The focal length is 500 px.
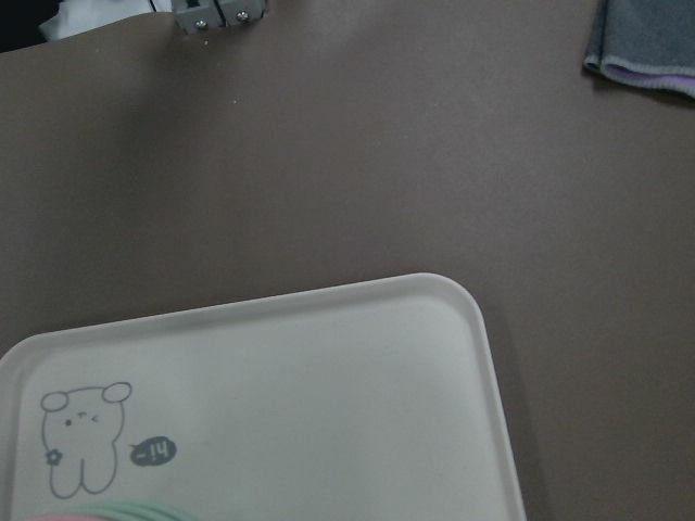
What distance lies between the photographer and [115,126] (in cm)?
38.2

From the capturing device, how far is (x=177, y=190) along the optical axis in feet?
1.17

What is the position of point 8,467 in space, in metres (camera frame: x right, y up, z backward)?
(-0.208, -0.127, -0.304)

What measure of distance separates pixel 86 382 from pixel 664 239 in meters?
0.37

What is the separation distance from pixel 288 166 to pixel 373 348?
0.463 feet

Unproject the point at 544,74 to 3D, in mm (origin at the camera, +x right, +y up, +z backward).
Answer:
(137, 129, -351)

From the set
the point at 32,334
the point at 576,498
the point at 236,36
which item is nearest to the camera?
the point at 576,498

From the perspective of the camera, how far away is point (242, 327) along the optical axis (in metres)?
0.32

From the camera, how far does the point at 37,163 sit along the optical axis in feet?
1.25

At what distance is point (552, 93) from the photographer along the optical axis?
0.34m

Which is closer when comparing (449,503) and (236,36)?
(449,503)

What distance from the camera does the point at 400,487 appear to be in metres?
0.28

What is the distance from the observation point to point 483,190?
1.077 ft

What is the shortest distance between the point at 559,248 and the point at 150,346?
0.26m

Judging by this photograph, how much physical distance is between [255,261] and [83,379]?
0.13m

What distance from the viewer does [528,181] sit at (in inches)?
12.86

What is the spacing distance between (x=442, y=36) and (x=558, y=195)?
15.0 centimetres

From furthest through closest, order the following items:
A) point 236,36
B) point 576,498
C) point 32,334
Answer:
point 236,36 → point 32,334 → point 576,498

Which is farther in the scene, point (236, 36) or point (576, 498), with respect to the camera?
point (236, 36)

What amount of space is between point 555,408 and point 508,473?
0.147ft

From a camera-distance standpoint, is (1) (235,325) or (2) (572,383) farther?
(1) (235,325)

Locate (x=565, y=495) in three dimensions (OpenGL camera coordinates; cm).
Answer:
(11.5, -12.6, -26.6)

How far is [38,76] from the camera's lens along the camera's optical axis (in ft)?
1.34
